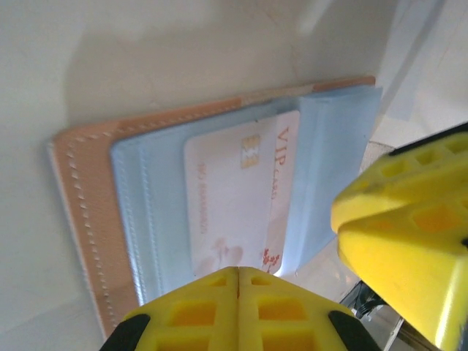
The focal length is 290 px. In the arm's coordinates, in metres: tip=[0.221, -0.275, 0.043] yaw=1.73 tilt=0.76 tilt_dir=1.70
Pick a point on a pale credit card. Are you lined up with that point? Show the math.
Pale credit card: pixel (231, 162)
Spot straight below the gripper: (199, 250)
Error right in the image ≈ 0.017 m
Error up in the image ≈ 0.031 m
Image right, in the arm's axes = (cos(yaw), sin(yaw)) = (cos(1.73), sin(1.73)) = (-0.159, 0.987)
Image up, in the arm's axes = (-sin(yaw), cos(yaw)) = (-0.987, -0.159)
Move = error right · image right + error up · image up = 0.017 · (-0.159, 0.987) + 0.031 · (-0.987, -0.159) = (-0.033, 0.012) m
New position = tip + move = (0.221, -0.275) + (-0.033, 0.012) = (0.188, -0.263) m
Length of the move = √((-0.033)² + 0.012²) = 0.035 m
Lined up (within 0.02 m)? 0.035 ≥ 0.02, so no
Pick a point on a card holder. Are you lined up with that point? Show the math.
Card holder: pixel (337, 117)
Spot straight below the gripper: (199, 250)
Error right in the image ≈ 0.080 m
Error up in the image ≈ 0.036 m
Image right, in the arm's axes = (cos(yaw), sin(yaw)) = (cos(1.73), sin(1.73)) = (-0.159, 0.987)
Image up, in the arm's axes = (-sin(yaw), cos(yaw)) = (-0.987, -0.159)
Move = error right · image right + error up · image up = 0.080 · (-0.159, 0.987) + 0.036 · (-0.987, -0.159) = (-0.048, 0.073) m
New position = tip + move = (0.221, -0.275) + (-0.048, 0.073) = (0.173, -0.202) m
Length of the move = √((-0.048)² + 0.073²) = 0.087 m
Lined up (within 0.02 m)? 0.087 ≥ 0.02, so no
